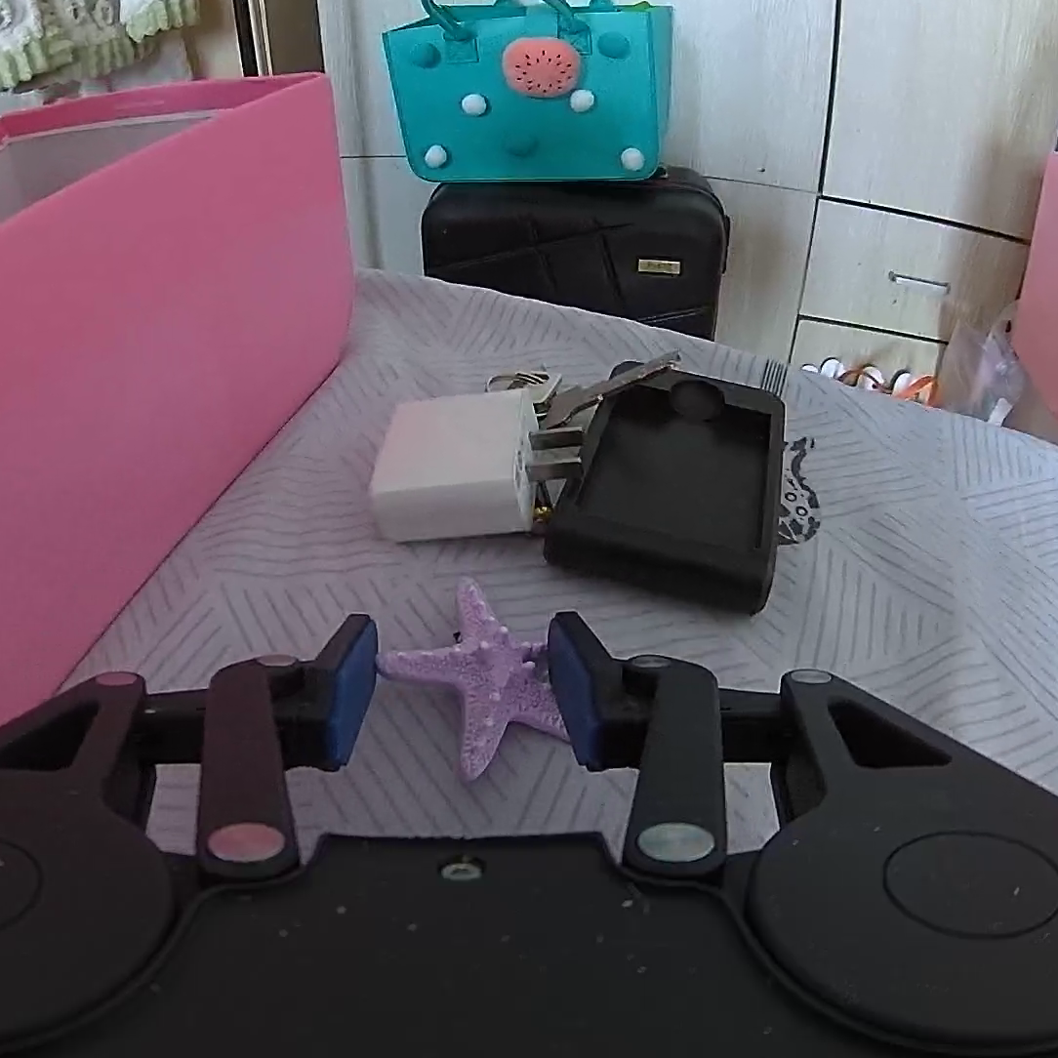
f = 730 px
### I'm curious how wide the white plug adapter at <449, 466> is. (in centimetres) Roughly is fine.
4 cm, roughly.

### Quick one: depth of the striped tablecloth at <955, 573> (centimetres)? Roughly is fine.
The camera is 19 cm from the striped tablecloth at <955, 573>.

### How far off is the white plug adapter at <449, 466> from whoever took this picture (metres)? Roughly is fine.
0.20 m.

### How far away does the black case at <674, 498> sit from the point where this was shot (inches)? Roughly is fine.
I'd estimate 8 in.

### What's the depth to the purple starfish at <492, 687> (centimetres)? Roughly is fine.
Somewhere near 16 cm.

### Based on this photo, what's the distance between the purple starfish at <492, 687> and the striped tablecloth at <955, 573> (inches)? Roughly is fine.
They're about 6 in apart.

